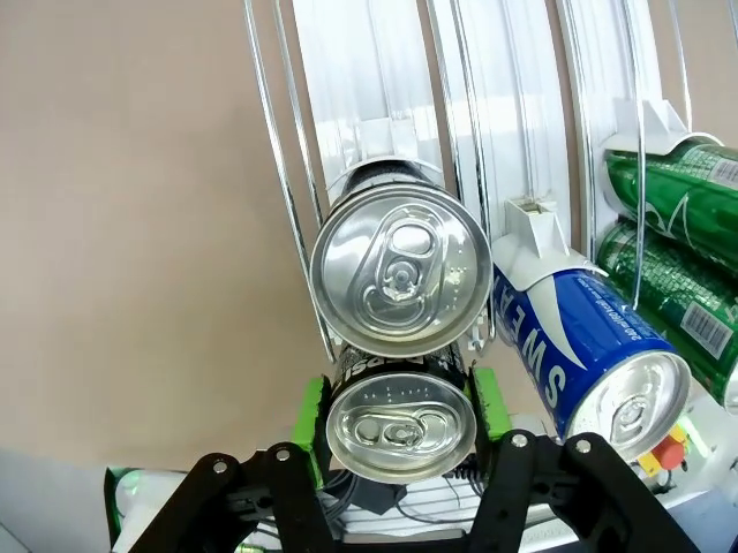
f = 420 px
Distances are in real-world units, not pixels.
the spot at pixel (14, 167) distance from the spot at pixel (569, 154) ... 37.6 centimeters.
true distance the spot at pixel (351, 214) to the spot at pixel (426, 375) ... 5.3 centimeters.
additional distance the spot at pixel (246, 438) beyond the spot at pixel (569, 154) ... 8.9 centimeters.
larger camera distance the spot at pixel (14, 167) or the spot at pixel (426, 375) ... The spot at pixel (14, 167).
